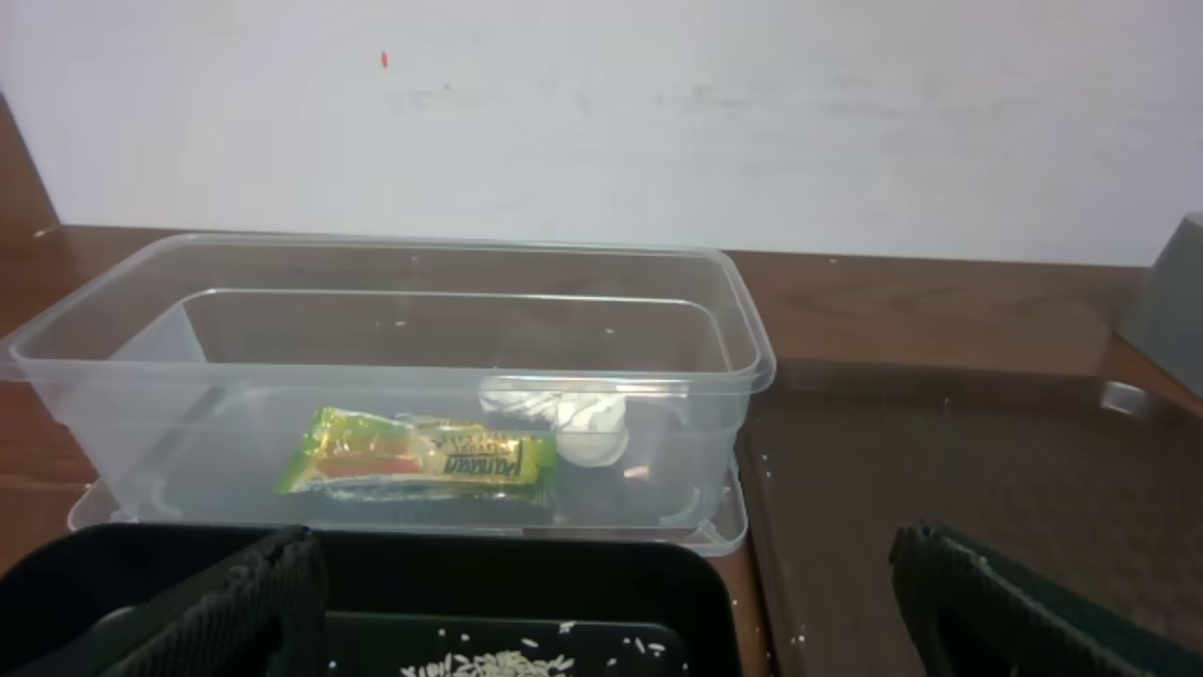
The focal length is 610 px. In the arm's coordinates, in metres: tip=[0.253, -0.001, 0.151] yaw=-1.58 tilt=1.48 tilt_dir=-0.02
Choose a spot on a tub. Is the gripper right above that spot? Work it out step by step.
Tub: pixel (658, 461)
Going straight down, the gripper lands: below the image
Error right in the image ≈ 0.031 m
Error up in the image ≈ 0.141 m
Image right, in the arm's axes = (cos(yaw), sin(yaw)) = (cos(-1.58), sin(-1.58)) = (-0.009, -1.000)
Image up, in the arm's axes = (-sin(yaw), cos(yaw)) = (1.000, -0.009)
Move = error right * image right + error up * image up = 0.031 * (-0.009, -1.000) + 0.141 * (1.000, -0.009) = (0.141, -0.032) m
Goal = tip + move = (0.253, -0.001) + (0.141, -0.032) = (0.394, -0.033) m
Length of the move = sqrt(0.141^2 + (-0.032)^2) = 0.145 m
Lined up (within 0.02 m)? 0.145 >= 0.02, so no
